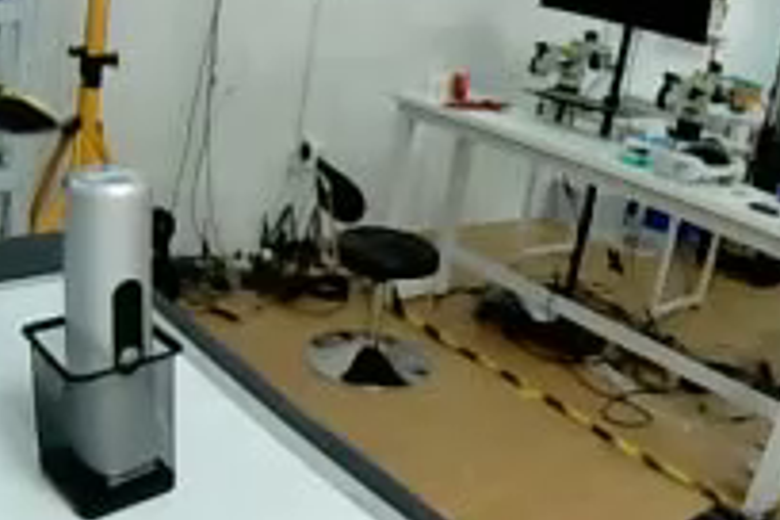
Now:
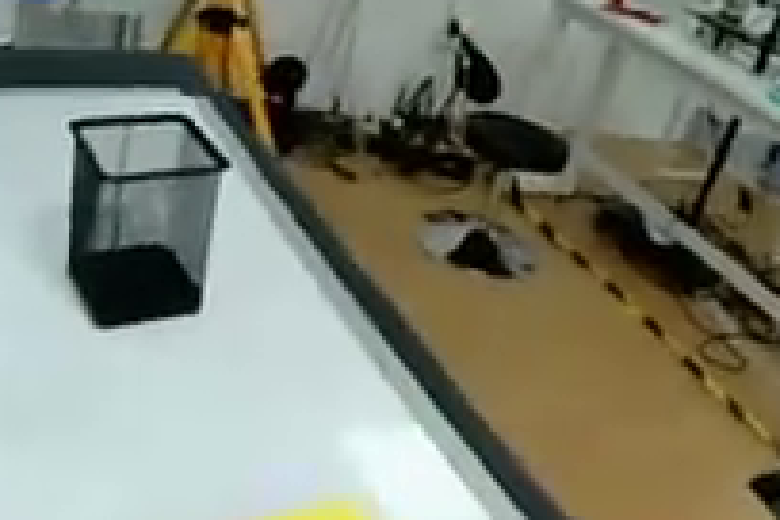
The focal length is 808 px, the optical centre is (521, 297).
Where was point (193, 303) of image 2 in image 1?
[168, 479]
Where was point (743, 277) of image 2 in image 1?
[628, 335]
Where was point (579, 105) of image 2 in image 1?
[436, 203]
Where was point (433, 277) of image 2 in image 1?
[337, 400]
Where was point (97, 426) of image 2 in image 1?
out of view
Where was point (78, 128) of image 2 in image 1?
[32, 332]
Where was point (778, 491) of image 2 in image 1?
out of view
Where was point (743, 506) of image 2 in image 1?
out of view
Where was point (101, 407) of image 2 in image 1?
out of view
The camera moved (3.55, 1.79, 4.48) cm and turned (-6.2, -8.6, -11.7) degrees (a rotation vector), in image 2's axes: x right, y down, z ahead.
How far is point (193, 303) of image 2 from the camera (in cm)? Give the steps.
Same point in image 1: (168, 479)
Lens distortion: too large to triangulate
Estimated depth ~ 44.8 cm
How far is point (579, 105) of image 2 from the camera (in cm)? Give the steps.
Same point in image 1: (436, 203)
Lens distortion: small
Corrected for the turn = (436, 203) rotated by (6.2, 8.6, 11.7) degrees = (587, 111)
Disparity in x = 587 - 579 = 8 px, too small to triangulate
Estimated depth ~ 343.9 cm
